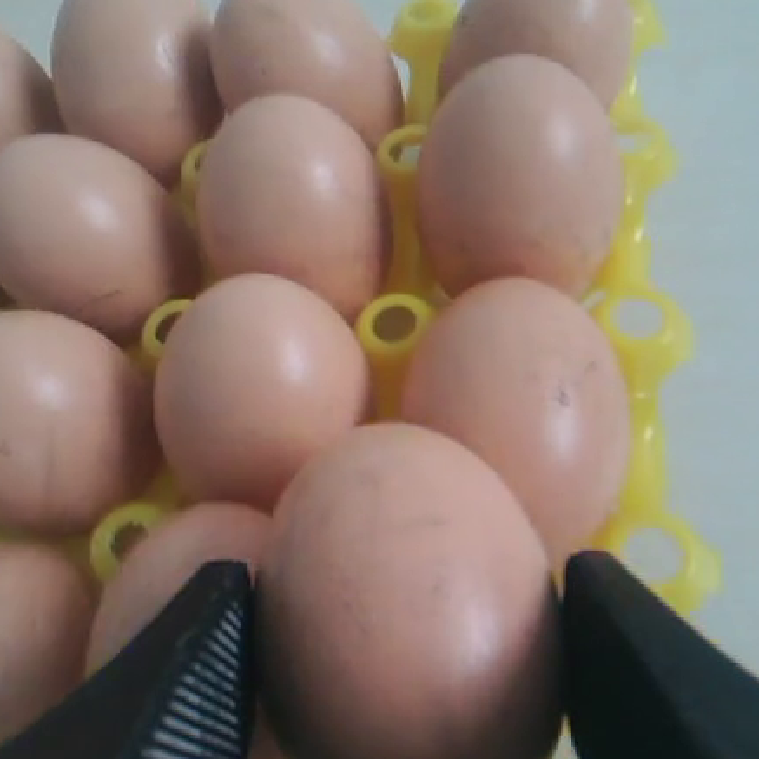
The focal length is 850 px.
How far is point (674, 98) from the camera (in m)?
0.25
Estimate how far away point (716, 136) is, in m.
0.24
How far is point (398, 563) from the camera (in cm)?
9.9
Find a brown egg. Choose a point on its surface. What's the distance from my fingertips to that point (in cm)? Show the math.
Where the fingertips would meet: pixel (406, 625), depth ≈ 12.0 cm
Brown egg: pixel (410, 638), depth ≈ 9.6 cm
Ahead = object depth - fingertip depth = 9.6 - 12.0 = -2.4 cm
Right of the fingertips ≈ 0.0 cm
Down from the fingertips ≈ -0.5 cm
Distance = √(ahead² + right² + down²) = √((-2.4)² + 0.0² + (-0.5)²) = 2.5 cm
